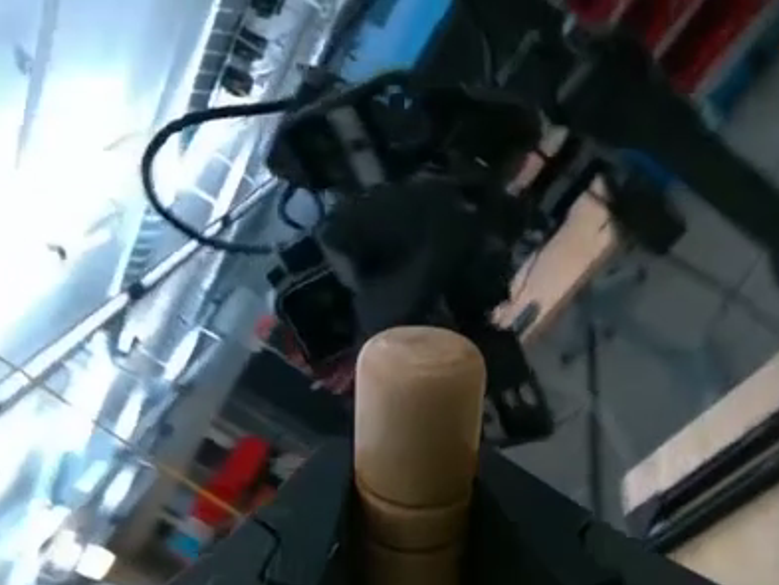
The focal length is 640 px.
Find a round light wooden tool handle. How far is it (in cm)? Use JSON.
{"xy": [423, 371], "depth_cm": 7.9}
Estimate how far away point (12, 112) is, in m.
3.262
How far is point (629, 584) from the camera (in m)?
0.059
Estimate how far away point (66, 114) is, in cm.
358.5
